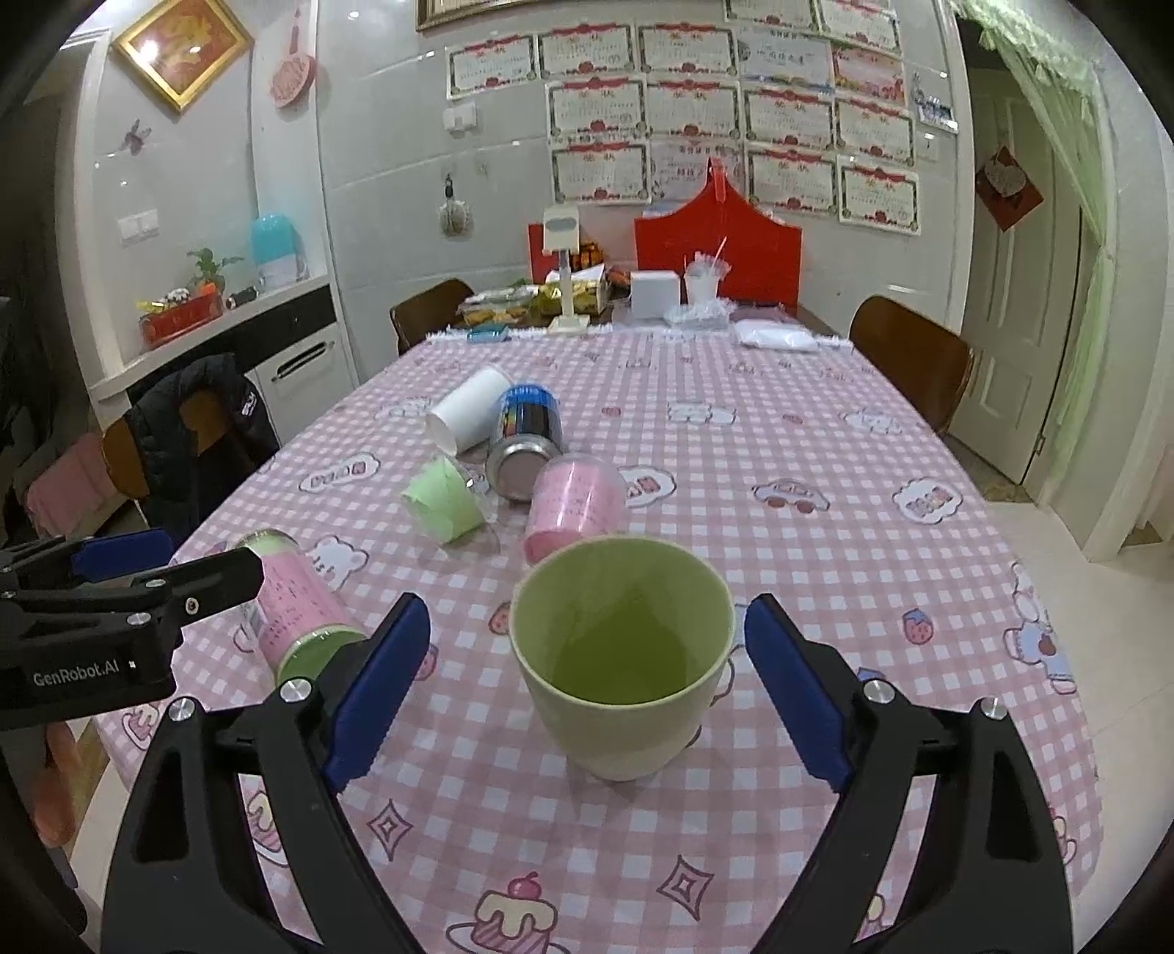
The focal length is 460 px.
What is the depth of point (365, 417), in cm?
56.1
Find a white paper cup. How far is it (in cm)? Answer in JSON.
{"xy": [458, 422], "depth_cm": 43.0}
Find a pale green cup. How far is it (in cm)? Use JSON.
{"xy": [438, 494], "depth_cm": 31.6}
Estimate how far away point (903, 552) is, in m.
0.293
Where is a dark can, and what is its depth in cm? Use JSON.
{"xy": [527, 432], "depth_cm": 35.2}
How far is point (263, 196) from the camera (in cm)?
112.3
